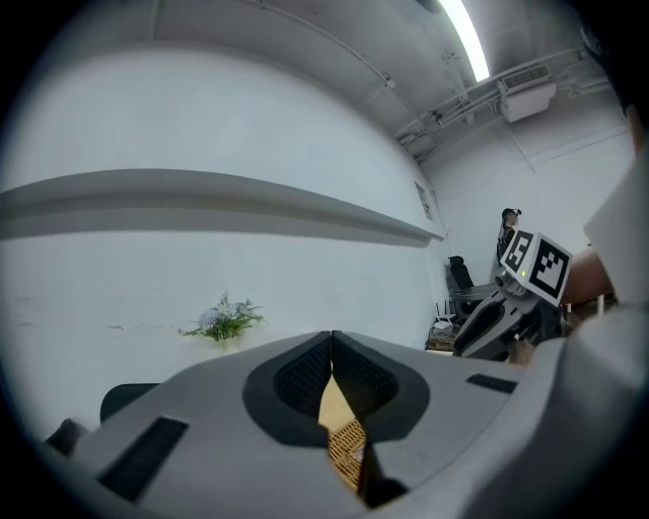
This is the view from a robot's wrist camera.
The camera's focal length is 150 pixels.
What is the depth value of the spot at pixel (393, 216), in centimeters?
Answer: 108.2 cm
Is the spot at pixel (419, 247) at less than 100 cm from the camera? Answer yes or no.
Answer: no
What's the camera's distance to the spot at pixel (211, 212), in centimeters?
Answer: 52.4 cm
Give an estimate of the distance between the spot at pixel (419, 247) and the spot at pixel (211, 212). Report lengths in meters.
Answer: 1.965 m
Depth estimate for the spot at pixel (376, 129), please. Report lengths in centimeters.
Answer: 151.1 cm
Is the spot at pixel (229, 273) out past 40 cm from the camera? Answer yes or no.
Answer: yes
